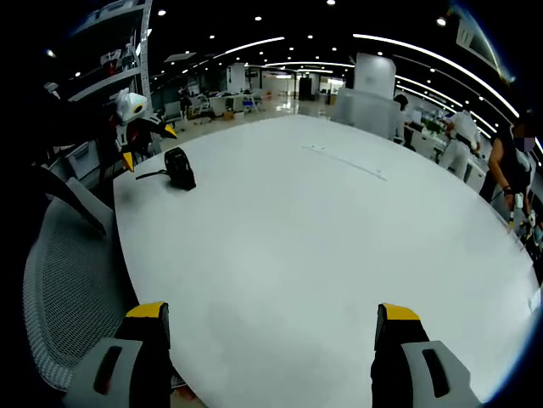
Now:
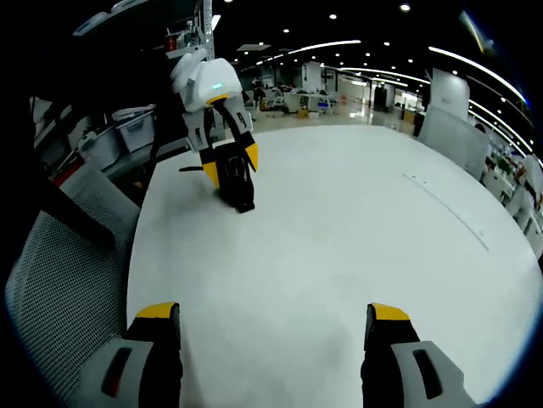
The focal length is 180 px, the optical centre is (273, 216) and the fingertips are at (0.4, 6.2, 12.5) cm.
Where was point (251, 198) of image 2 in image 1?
[193, 180]
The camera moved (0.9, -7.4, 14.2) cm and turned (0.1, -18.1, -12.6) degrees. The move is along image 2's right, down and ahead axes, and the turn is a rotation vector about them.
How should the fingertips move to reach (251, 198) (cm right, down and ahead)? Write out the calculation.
In image 1: (193, 180)
Lens distortion: too large to triangulate
Depth by eye ≈ 27.0 cm
Right of the camera = (x − centre x) × depth / focal length = (251 − 273) × 27.0 / 180 = -3.3 cm
Down from the camera = (y − centre y) × depth / focal length = (198 − 216) × 27.0 / 180 = -2.7 cm
Offset = (right, down, depth) − fingertips = (-3.3, -2.7, 27.0) − (0.4, 6.2, 12.5) = (-3.7, -8.9, 14.5) cm
Would closing now pinch that exact spot? no
